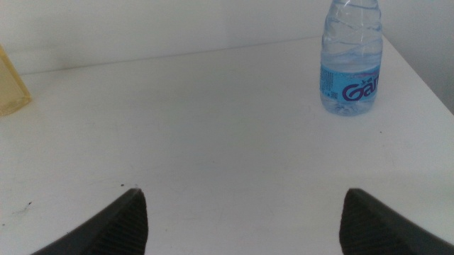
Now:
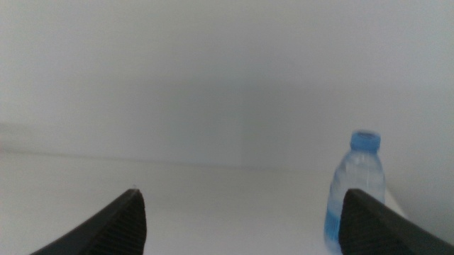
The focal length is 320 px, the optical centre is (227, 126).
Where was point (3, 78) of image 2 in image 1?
out of view
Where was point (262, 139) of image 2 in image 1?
[246, 14]
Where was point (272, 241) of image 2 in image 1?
[268, 111]
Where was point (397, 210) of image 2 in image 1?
[398, 59]
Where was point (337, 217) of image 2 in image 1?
[332, 71]
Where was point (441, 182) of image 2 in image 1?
[445, 25]
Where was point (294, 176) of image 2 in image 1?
[286, 47]
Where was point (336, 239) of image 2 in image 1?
[334, 94]
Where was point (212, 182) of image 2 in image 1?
[200, 70]
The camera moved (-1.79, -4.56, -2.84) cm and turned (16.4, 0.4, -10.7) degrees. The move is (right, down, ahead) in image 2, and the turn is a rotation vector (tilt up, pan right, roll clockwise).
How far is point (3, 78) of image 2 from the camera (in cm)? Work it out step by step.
In image 1: out of view, so can't triangulate
Depth by eye ≈ 66.7 cm
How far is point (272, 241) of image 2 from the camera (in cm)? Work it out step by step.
In image 1: (268, 111)
Lens distortion: small
Without the rotation = (268, 111) rotated by (-16.4, -0.4, 10.7) degrees = (260, 212)
Disparity in y = 212 − 241 = -29 px
Pixels from centre = 212 − 126 = 86 px
Depth = (focal length × move down − pixels from centre × move ahead) ÷ disparity = (320 × (-4.56) − 86 × (-2.84)) ÷ (-29) = (-1459.2 − (-244.24)) ÷ (-29) = -1214.96 ÷ (-29) = 41.9 cm
